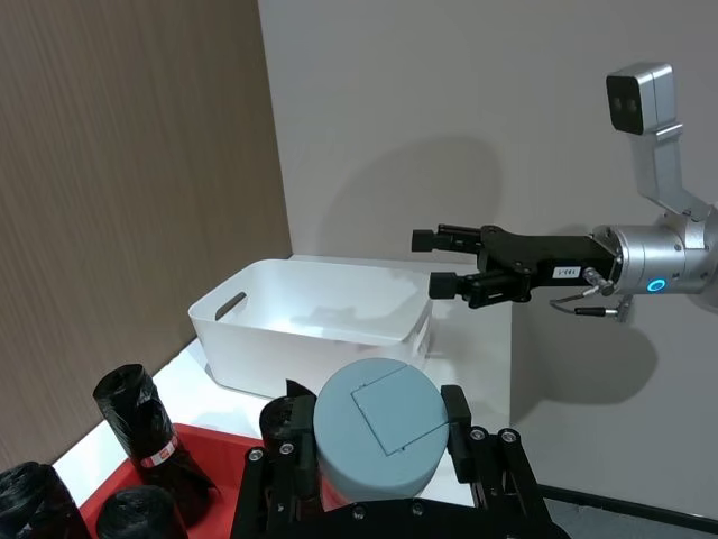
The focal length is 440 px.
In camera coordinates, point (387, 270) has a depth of 0.66 m.
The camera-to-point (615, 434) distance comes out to 0.99 m.
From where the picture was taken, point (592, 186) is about 0.78 m away.
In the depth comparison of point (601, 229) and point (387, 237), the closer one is point (601, 229).
